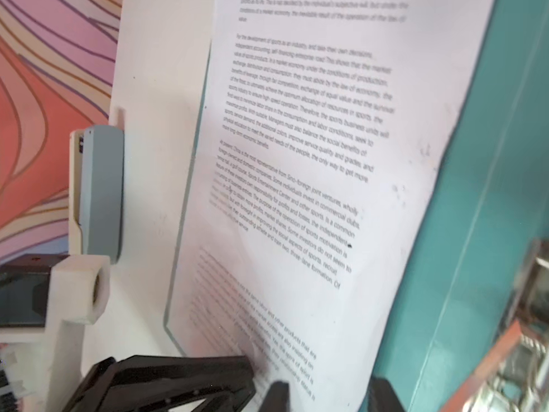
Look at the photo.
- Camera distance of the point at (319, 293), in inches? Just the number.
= 8.2
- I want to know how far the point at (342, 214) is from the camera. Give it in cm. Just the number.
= 19.6
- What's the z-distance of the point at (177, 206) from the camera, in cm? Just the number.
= 34.7
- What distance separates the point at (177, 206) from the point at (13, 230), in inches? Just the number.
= 12.7
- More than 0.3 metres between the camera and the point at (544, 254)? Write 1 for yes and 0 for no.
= 0
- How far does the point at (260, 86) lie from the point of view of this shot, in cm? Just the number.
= 25.0
